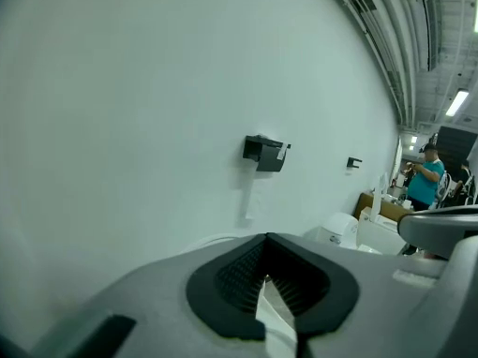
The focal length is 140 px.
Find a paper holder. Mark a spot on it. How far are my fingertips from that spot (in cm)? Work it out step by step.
Where the fingertips would meet: pixel (270, 232), depth ≈ 11.0 cm
Paper holder: pixel (264, 154), depth ≈ 55.5 cm
Ahead = object depth - fingertip depth = 55.5 - 11.0 = 44.5 cm
Right of the fingertips ≈ 1.0 cm
Down from the fingertips ≈ -10.8 cm
Total distance = sqrt(ahead^2 + right^2 + down^2) = sqrt(44.5^2 + 1.0^2 + (-10.8)^2) = 45.8 cm
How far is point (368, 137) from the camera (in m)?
1.49
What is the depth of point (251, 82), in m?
0.56
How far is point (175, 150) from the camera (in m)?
0.47
